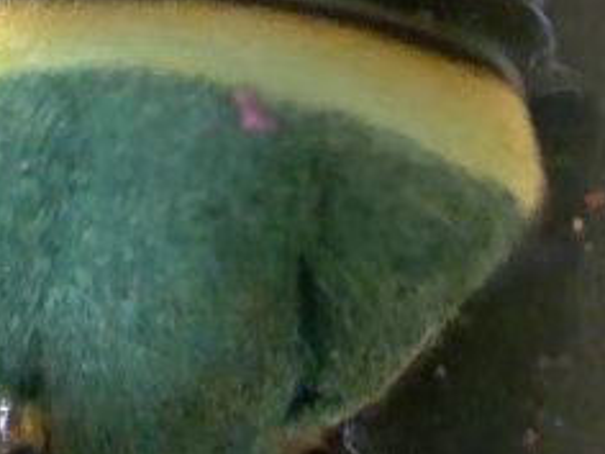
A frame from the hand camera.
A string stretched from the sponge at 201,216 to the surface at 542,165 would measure 4 cm.
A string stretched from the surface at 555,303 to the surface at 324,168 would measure 3 cm.
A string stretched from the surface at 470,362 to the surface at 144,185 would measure 4 cm.
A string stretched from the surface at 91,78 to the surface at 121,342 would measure 3 cm.
